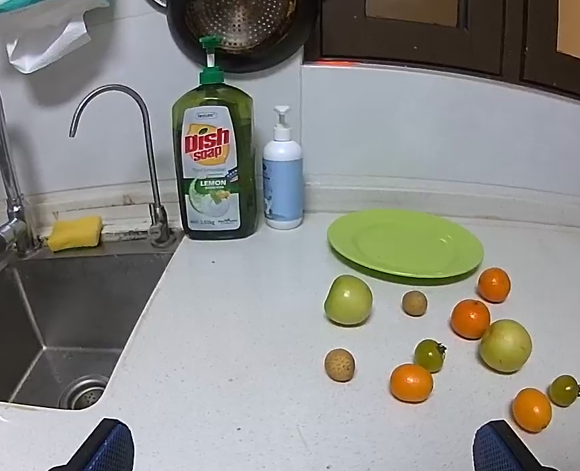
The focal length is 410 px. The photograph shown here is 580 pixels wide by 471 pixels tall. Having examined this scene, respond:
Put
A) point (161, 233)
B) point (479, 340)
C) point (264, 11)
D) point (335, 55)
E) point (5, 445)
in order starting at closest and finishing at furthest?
point (5, 445)
point (479, 340)
point (264, 11)
point (161, 233)
point (335, 55)

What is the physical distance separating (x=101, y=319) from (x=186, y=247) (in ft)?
0.77

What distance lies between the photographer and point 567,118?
626 mm

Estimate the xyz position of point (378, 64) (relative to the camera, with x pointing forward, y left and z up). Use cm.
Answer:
(67.6, -15.2, 30.8)

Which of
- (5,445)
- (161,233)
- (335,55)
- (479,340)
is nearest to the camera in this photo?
(5,445)

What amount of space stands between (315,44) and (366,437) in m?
0.62

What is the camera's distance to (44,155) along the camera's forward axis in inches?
26.62

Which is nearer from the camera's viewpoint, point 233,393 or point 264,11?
point 233,393

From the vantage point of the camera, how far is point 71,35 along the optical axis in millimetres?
520

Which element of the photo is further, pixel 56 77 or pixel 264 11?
pixel 56 77

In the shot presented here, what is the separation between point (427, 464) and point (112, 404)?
263 millimetres

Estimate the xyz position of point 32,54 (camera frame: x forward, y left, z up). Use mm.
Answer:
(532, 413, 315)

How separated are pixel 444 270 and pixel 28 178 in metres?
0.75

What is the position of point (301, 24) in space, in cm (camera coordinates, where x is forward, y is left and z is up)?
(56.6, -1.4, 32.1)

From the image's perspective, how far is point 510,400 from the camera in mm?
303

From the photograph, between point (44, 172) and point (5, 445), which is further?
point (44, 172)

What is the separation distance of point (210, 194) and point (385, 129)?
12.03 inches

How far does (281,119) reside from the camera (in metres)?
0.59

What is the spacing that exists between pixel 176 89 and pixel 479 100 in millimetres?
503

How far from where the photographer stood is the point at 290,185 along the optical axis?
0.61 m

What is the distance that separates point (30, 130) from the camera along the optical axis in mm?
653

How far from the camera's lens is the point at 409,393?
30.2cm

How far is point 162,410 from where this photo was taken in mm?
305
